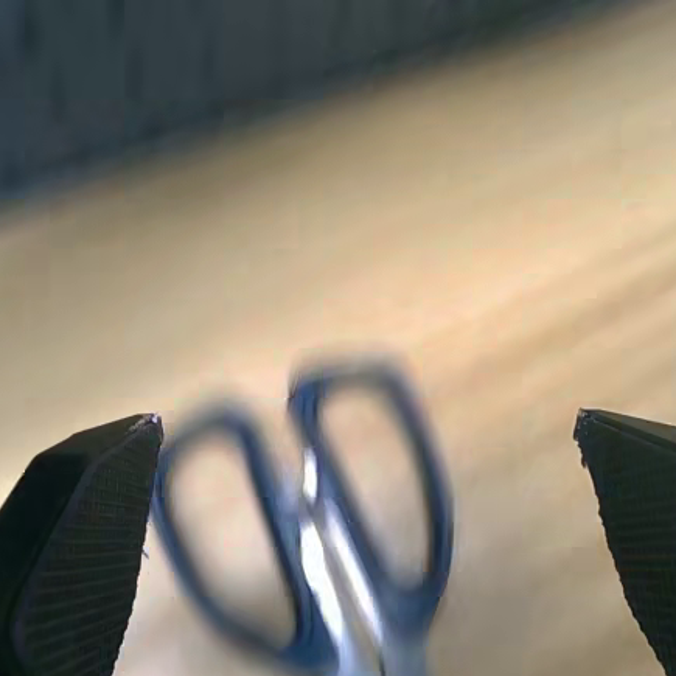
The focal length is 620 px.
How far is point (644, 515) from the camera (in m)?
0.08
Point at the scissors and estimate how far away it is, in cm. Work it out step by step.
Position in the image: (339, 581)
Endpoints: (209, 621), (452, 524)
Span in the image = sqrt((452 - 209)^2 + (621 - 524)^2) = 262 px
Actual span: about 7.3 cm
Distance = focal length * actual span / span in the image = 620 * 7.3 / 262 = 17.3 cm
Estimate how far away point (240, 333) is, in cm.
19.8
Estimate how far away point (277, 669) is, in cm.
16.1
